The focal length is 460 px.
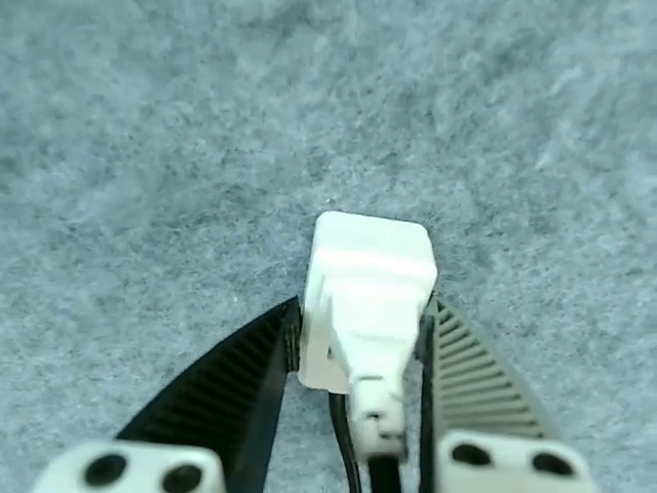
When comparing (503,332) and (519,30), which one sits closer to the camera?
(519,30)

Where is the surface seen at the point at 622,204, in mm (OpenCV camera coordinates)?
(67, -9, 106)

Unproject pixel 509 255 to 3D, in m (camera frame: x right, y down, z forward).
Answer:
(0.045, 0.002, 0.114)

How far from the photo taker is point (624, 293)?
0.123 meters

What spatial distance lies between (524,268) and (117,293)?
0.104 metres

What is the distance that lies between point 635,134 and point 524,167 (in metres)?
0.023

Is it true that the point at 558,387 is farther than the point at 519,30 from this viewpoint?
Yes

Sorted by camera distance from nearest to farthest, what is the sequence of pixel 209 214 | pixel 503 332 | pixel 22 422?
pixel 209 214, pixel 503 332, pixel 22 422

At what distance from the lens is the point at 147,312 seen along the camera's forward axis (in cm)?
12.4

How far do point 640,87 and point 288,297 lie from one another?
0.292 ft

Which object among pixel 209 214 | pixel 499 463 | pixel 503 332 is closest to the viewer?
pixel 499 463

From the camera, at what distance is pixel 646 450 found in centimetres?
17.2

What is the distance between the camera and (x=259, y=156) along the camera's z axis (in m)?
0.097

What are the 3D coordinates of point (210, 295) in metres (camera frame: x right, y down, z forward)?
(-0.031, 0.013, 0.121)

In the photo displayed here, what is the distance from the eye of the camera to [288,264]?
0.115 meters

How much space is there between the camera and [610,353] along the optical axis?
0.453 ft

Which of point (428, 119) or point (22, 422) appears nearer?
point (428, 119)

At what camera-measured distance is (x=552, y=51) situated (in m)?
0.086

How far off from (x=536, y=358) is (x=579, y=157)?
0.218 ft

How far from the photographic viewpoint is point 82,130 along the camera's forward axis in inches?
3.67

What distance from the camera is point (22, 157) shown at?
9.6cm

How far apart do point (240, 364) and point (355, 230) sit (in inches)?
1.55
